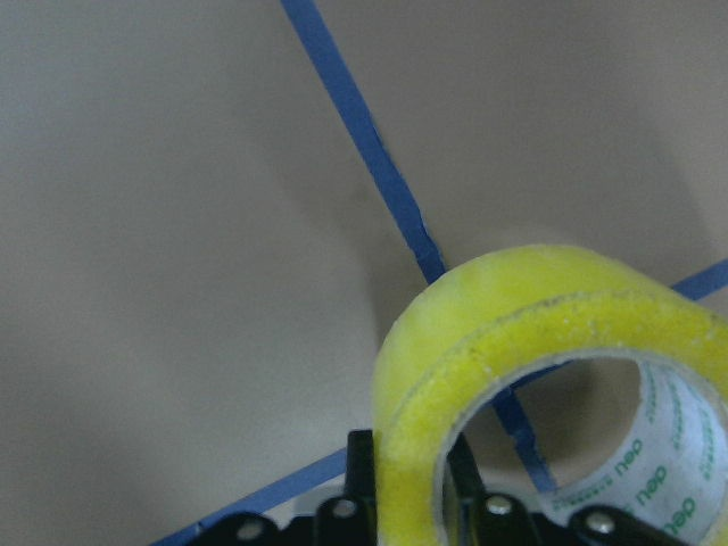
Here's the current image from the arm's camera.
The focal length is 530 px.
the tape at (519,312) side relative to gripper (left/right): right
